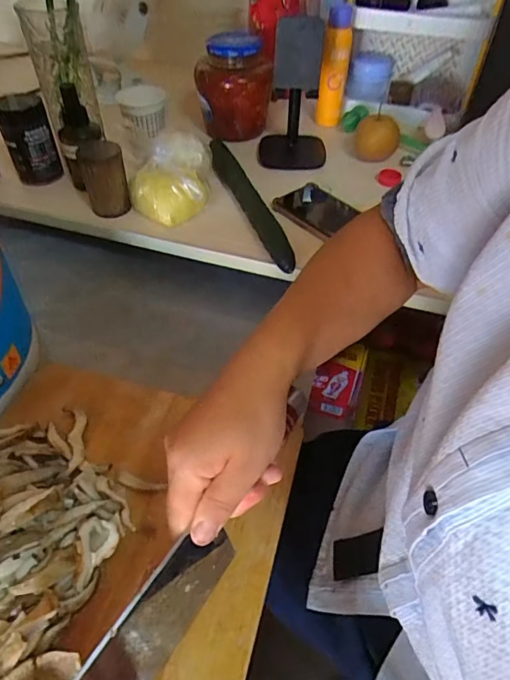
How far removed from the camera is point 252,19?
787 millimetres

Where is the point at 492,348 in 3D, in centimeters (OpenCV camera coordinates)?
(12.0, 0.4, 23.2)

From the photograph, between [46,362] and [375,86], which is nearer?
[46,362]

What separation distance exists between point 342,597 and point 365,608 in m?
0.025

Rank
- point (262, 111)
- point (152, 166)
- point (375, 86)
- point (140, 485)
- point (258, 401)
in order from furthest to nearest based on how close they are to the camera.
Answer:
point (375, 86), point (262, 111), point (152, 166), point (140, 485), point (258, 401)

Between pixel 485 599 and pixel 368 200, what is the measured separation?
2.523 ft

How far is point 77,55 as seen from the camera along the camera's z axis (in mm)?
604

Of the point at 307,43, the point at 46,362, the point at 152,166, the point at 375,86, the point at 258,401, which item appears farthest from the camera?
the point at 375,86

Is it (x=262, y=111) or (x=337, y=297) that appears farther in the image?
(x=262, y=111)

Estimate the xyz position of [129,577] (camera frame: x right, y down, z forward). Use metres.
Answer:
(-0.099, 0.187, 0.359)

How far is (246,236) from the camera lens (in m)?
0.583

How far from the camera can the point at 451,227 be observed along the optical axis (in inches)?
11.56

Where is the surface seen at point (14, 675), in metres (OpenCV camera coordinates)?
(-0.160, 0.223, 0.304)

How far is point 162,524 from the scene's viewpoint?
0.392 m

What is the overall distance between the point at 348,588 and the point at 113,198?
55.3 cm

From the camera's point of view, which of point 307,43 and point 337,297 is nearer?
point 337,297

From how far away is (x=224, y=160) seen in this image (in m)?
0.671

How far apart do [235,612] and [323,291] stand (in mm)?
246

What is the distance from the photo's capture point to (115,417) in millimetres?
454

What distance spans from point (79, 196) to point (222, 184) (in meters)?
0.203

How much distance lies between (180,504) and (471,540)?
156mm

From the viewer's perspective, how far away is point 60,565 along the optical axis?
34.4 cm

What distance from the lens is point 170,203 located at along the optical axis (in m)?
0.581
